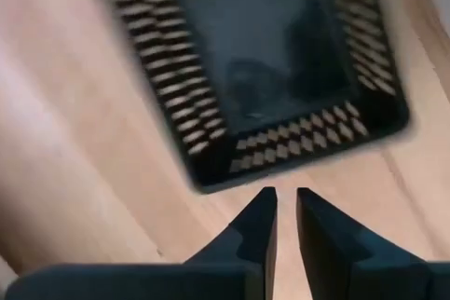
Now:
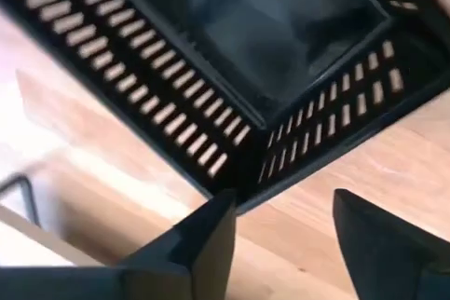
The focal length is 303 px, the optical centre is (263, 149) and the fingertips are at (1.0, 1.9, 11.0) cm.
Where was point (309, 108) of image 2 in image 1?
[279, 129]
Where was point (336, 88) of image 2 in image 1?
[305, 121]
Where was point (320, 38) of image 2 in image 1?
[302, 88]
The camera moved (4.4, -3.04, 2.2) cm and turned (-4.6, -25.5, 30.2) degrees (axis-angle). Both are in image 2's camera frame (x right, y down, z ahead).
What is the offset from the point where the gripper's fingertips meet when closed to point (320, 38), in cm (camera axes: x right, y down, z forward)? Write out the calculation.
Same point in image 1: (302, 88)
Lens distortion: small
Without the rotation = (302, 88) rotated by (4.6, 25.5, -30.2) degrees = (401, 0)
Parallax in x = 401 - 320 = 81 px
Pixels from centre = 401 - 263 = 138 px
Depth = (focal length * move right - pixels from centre * move ahead) / parallax = (303 * 4.4 - 138 * 2.2) / 81 = (1333.2 - 303.6) / 81 = 1029.6 / 81 = 12.7 cm
Right of the camera = (x - centre x) * depth / focal length = (320 - 263) * 12.7 / 303 = 2.4 cm
Down from the camera = (y - centre y) * depth / focal length = (38 - 149) * 12.7 / 303 = -4.7 cm
Offset = (right, down, depth) - fingertips = (2.4, -4.7, 12.7) - (1.0, 1.9, 11.0) = (1.4, -6.6, 1.7) cm
Is that point where the fingertips would close? no
